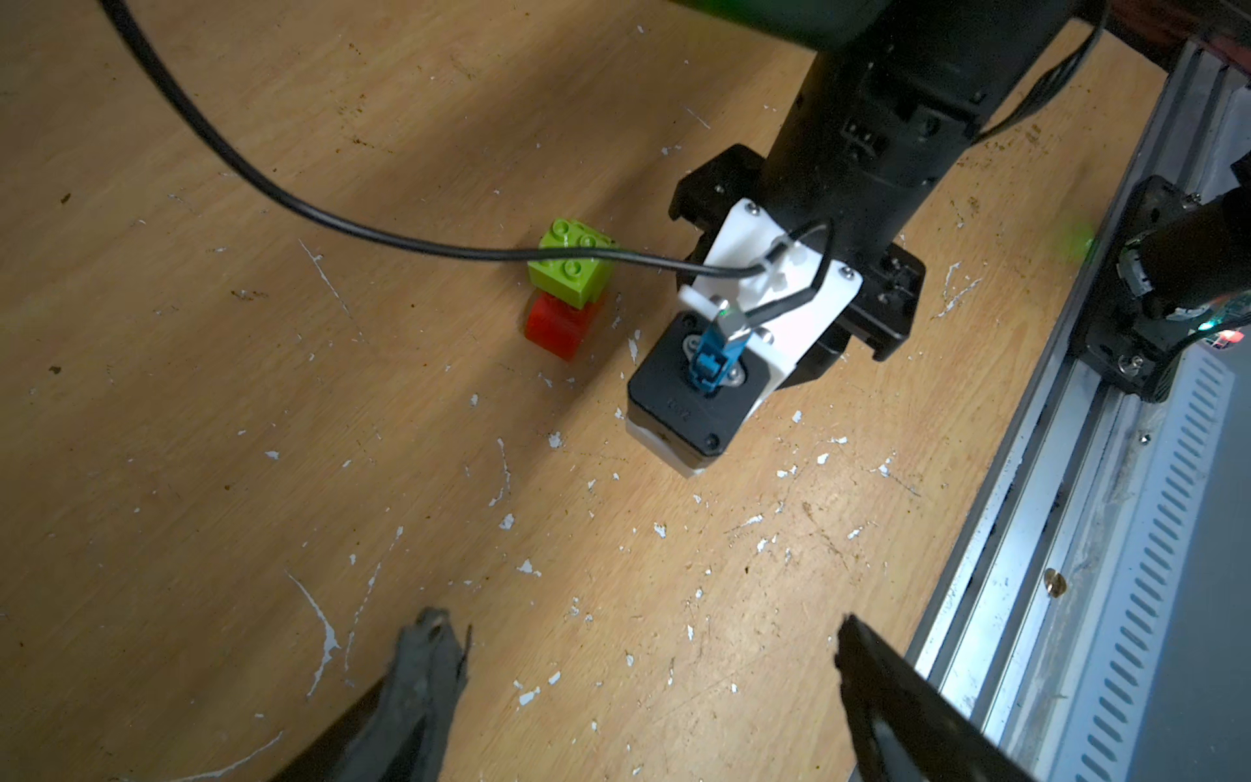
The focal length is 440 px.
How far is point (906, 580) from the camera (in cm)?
26.8
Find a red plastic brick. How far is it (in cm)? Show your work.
Pixel: (558, 324)
Edges: (533, 304), (587, 332)
Size in pixels = sqrt((587 - 533)^2 + (332 - 304)^2) = 61 px
Physical size ≈ 3.4 cm
Depth = focal length * physical size / size in pixels = 440 * 3.4 / 61 = 24.5 cm
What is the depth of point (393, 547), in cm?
23.6
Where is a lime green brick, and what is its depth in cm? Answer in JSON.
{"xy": [575, 278], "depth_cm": 22.4}
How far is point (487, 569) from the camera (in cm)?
23.9
